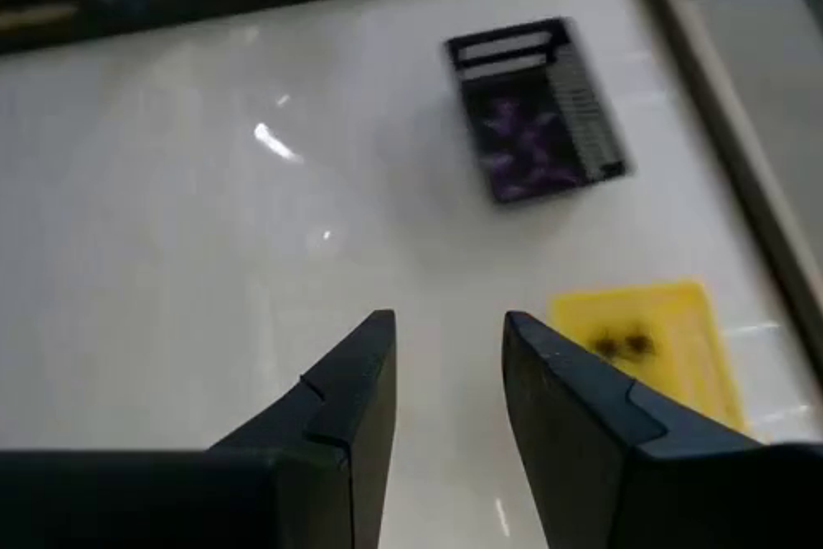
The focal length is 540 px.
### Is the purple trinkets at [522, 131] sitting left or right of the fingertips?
Confirmed: right.

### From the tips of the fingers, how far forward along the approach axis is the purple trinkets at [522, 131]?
390 mm in the pointing direction.

